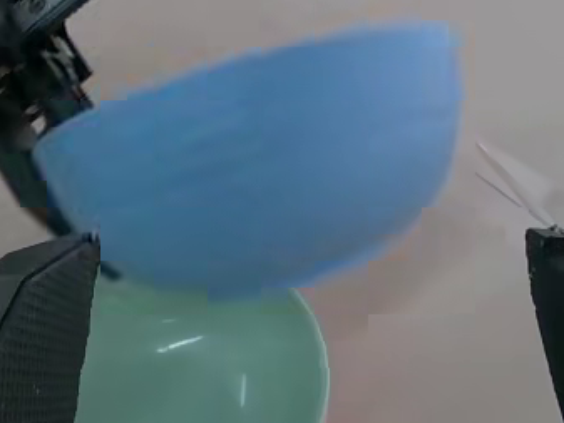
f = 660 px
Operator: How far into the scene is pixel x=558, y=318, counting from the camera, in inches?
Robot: 3.7
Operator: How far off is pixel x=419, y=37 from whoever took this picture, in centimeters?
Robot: 16.0
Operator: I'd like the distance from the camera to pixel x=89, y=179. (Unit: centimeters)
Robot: 16.1
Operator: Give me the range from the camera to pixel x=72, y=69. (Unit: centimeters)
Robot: 22.8
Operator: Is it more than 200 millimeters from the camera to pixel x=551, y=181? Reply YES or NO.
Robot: YES
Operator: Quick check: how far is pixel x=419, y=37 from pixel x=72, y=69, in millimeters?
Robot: 128
